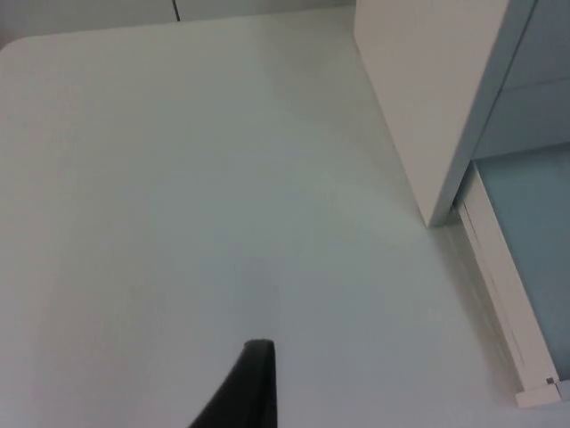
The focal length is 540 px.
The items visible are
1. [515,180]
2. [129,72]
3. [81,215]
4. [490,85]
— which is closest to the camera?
[490,85]

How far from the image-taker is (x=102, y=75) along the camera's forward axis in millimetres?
619

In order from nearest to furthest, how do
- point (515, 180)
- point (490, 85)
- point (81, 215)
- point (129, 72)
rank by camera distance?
point (490, 85) → point (515, 180) → point (81, 215) → point (129, 72)

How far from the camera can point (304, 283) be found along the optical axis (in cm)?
47.7

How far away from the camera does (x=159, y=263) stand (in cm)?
49.4

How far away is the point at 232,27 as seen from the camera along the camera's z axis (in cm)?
65.1

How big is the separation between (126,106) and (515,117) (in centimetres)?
39.9

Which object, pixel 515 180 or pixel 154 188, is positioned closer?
pixel 515 180

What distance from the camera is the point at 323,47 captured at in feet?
2.059

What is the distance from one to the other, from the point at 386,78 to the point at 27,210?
14.53 inches

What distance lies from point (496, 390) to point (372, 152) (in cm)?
24.8

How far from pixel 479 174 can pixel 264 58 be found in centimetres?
30.4

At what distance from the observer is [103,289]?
1.585 feet

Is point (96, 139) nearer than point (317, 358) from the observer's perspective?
No

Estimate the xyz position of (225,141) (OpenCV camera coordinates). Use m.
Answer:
(-0.065, -0.085, 0.563)

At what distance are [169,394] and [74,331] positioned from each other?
0.335ft

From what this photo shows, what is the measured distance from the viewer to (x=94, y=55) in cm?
63.6

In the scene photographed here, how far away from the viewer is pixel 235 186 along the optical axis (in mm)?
533

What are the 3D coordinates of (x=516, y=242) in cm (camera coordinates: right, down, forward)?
(16.6, 1.3, 40.2)

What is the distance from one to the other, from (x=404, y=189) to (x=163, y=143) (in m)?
0.249

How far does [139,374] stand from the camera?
443 millimetres

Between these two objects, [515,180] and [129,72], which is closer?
[515,180]

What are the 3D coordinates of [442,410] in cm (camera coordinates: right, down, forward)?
(11.7, 14.2, 41.9)
